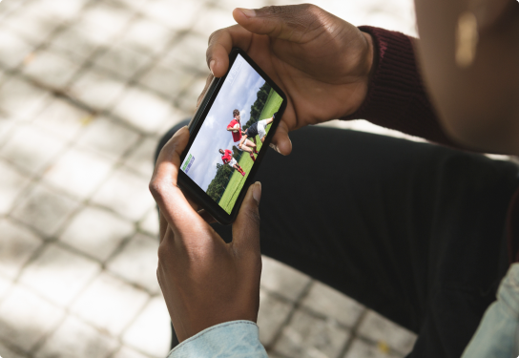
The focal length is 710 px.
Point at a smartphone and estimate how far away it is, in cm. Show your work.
Pixel: (230, 137)
Opposite edges: (207, 210), (255, 63)
Size in pixels = √((255 - 207)² + (210 - 63)²) = 155 px
Actual size ≈ 13.8 cm
Depth = focal length · actual size / size in pixels = 710 · 13.8 / 155 = 63.2 cm
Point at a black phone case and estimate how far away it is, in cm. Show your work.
Pixel: (196, 128)
Opposite edges: (209, 212), (247, 55)
Size in pixels = √((247 - 209)² + (212 - 55)²) = 162 px
Actual size ≈ 13.7 cm
Depth = focal length · actual size / size in pixels = 710 · 13.7 / 162 = 60.0 cm
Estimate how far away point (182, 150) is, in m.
0.584
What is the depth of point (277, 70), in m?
0.711
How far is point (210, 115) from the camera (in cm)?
61.1
